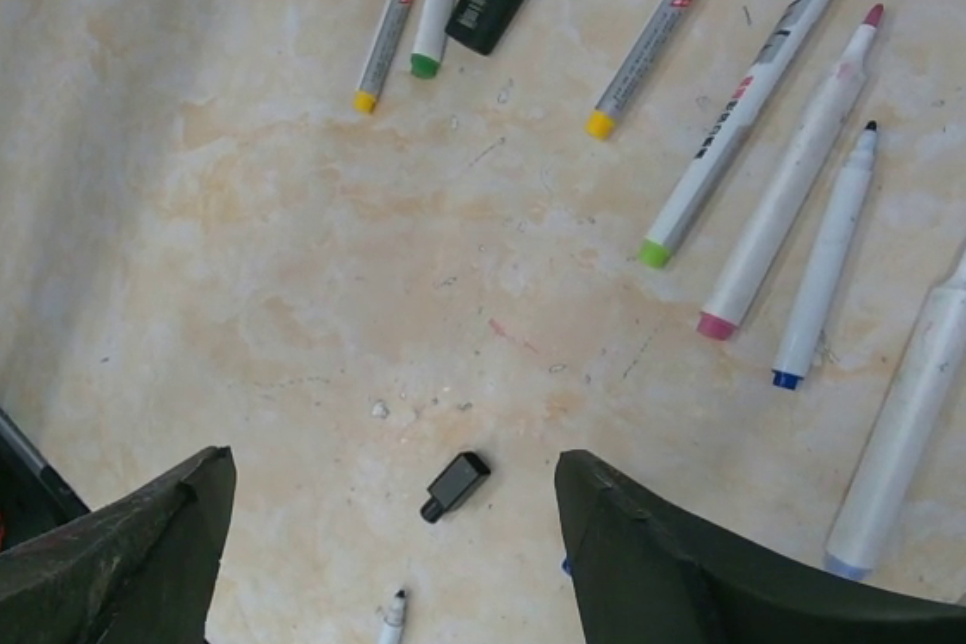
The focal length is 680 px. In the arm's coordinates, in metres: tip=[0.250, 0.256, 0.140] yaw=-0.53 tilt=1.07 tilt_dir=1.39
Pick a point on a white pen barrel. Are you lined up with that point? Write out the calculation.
White pen barrel: pixel (937, 346)
Where the gripper would land if lowered vertically: (578, 446)
Offset right in the image: about 0.111 m
Offset up in the image: about 0.030 m
Image right, in the arm's axes = (cos(yaw), sin(yaw)) = (cos(-0.53), sin(-0.53)) = (0.863, -0.506)
Image up, in the arm's axes = (-sin(yaw), cos(yaw)) = (0.506, 0.863)
Move = offset right * image right + offset up * image up = 0.111 * (0.863, -0.506) + 0.030 * (0.506, 0.863) = (0.111, -0.030) m
New position = tip + move = (0.250, 0.256) + (0.111, -0.030) = (0.361, 0.226) m
Distance to move = sqrt(0.111^2 + (-0.030)^2) = 0.115 m
Lined up (within 0.02 m)? 0.115 >= 0.02, so no
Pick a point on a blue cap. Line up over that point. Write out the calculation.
Blue cap: pixel (787, 381)
Where the gripper would land if lowered vertically: (578, 446)
Offset right in the image: about 0.072 m
Offset up in the image: about 0.021 m
Image right, in the arm's axes = (cos(yaw), sin(yaw)) = (cos(-0.53), sin(-0.53)) = (0.863, -0.506)
Image up, in the arm's axes = (-sin(yaw), cos(yaw)) = (0.506, 0.863)
Move = offset right * image right + offset up * image up = 0.072 * (0.863, -0.506) + 0.021 * (0.506, 0.863) = (0.073, -0.018) m
New position = tip + move = (0.250, 0.256) + (0.073, -0.018) = (0.323, 0.238) m
Distance to move = sqrt(0.073^2 + (-0.018)^2) = 0.075 m
Lined up before the move (within 0.02 m)? 0.075 >= 0.02, so no
